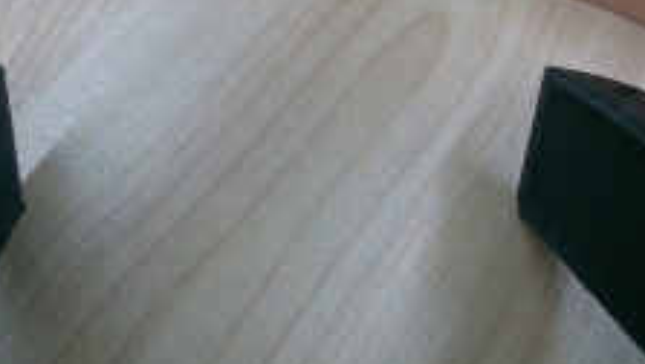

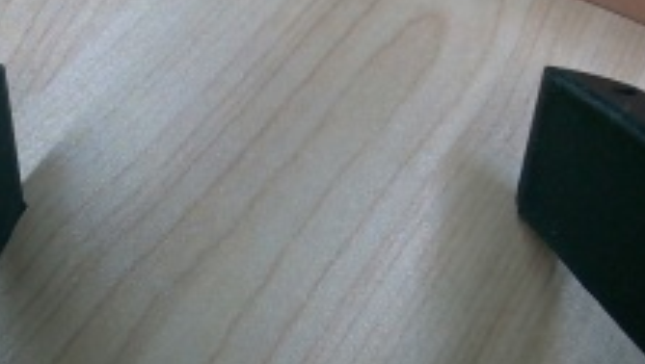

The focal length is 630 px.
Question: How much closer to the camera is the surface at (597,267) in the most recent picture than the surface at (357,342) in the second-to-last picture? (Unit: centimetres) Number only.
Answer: 2.1

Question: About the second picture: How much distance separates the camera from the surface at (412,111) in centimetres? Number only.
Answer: 11.1

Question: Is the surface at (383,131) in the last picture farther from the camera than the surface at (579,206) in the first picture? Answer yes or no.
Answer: yes

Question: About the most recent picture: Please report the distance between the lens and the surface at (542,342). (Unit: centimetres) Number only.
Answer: 10.2

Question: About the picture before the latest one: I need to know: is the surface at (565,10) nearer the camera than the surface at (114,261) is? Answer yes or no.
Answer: no

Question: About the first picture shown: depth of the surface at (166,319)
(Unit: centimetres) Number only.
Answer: 9.4

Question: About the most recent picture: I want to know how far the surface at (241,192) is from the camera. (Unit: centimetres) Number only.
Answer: 10.2

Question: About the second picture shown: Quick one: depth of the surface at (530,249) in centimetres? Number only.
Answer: 10.7

